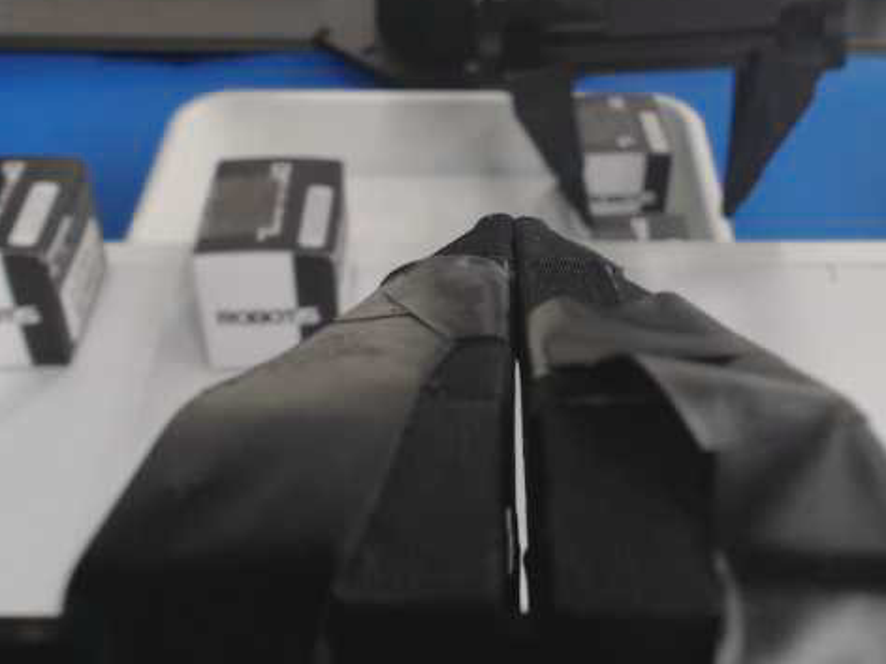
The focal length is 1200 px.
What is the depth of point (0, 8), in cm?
80.4
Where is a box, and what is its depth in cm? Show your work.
Position in the image: (31, 264)
Opposite edges: (29, 158), (29, 365)
Span in pixels = 365 − 158 = 207 px
True span ≈ 7.5 cm
Depth = focal length × true span / span in pixels = 1200 × 7.5 / 207 = 43.5 cm
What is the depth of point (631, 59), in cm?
45.0
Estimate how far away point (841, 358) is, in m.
0.448
